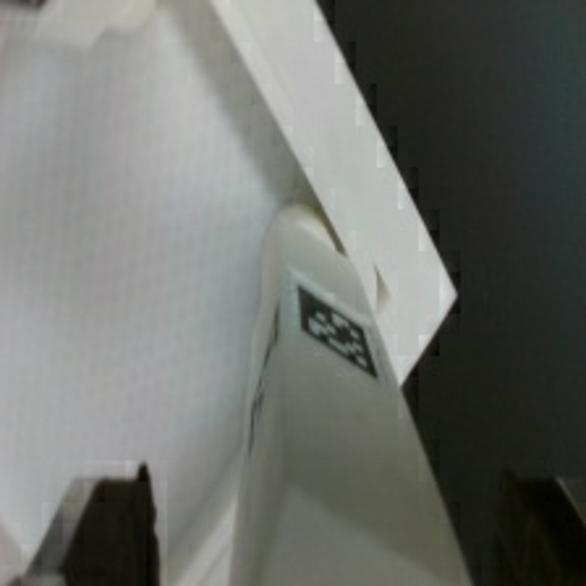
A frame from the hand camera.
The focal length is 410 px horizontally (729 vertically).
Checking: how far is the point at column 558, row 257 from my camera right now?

0.204 meters

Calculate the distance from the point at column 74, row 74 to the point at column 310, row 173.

0.102 meters

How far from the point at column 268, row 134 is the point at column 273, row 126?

0.003 meters

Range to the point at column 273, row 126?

0.183 meters

